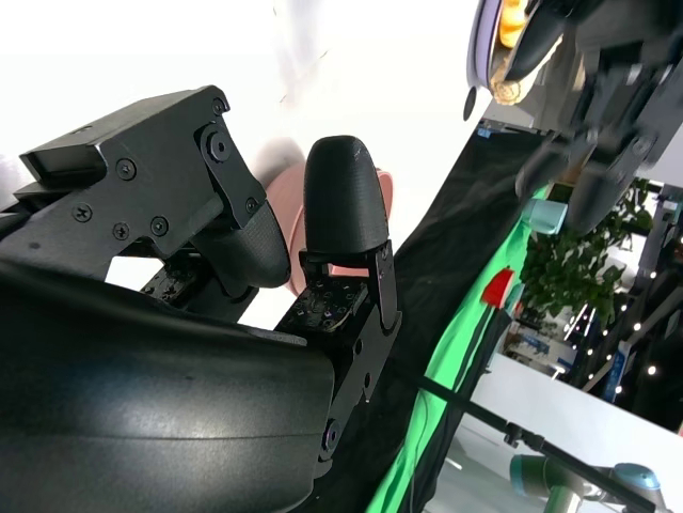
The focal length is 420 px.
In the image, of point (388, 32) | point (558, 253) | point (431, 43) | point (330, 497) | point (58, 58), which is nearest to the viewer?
point (58, 58)

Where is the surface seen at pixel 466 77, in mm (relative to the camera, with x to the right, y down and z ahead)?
(189, -281, 646)

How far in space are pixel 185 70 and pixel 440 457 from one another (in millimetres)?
1319

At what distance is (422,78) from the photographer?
53.1 centimetres

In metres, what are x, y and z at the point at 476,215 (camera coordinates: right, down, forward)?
(0.297, -0.100, 0.947)

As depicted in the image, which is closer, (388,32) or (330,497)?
(388,32)

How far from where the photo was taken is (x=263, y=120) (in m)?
0.314

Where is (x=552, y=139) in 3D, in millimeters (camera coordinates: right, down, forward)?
(123, -71, 247)

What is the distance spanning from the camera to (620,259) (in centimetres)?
406.9

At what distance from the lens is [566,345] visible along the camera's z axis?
451.2 cm

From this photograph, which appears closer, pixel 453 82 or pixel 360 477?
pixel 453 82

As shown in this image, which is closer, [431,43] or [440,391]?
[431,43]

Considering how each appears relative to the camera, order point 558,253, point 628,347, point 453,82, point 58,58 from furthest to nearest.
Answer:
point 628,347, point 558,253, point 453,82, point 58,58

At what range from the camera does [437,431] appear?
3.874 ft

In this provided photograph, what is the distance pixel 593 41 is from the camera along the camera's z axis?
231mm

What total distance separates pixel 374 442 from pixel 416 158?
0.616 m

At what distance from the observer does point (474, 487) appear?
1579mm

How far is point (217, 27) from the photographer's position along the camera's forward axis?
0.824 ft

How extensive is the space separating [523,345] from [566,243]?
1.916 metres

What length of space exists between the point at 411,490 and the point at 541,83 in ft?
5.048

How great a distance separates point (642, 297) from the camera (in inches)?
171.69

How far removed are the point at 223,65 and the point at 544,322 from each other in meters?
4.915

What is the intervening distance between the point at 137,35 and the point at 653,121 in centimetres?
27.8
